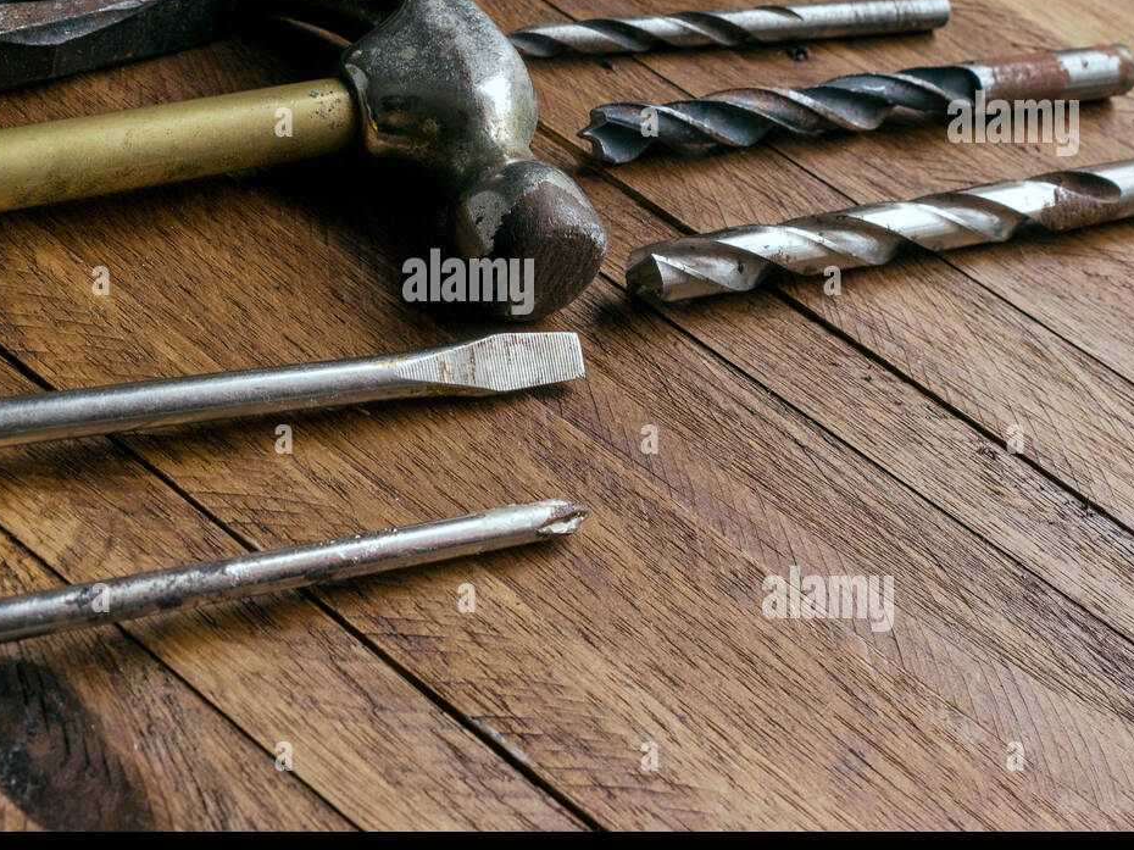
how far away is the metal tool at (x=850, y=101) from the camera in this shot
In cm, please. Return JSON.
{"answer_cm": 45.4}
Range to the screwdriver shaft at (x=212, y=395)? In cm, please. Return JSON.
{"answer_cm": 34.7}
Checking: how far is the hammer head at (x=446, y=105) from the screwdriver shaft at (x=212, y=395)? In cm, please. Return JSON.
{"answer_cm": 7.4}
How far away from the viewer does the flathead screwdriver tip at (x=499, y=364) sit? In cm, please. Return JSON.
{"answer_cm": 37.4}
Along the viewing direction, how far away is the hammer head at (x=446, y=105)? In cm, please. Return JSON.
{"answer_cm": 38.5}
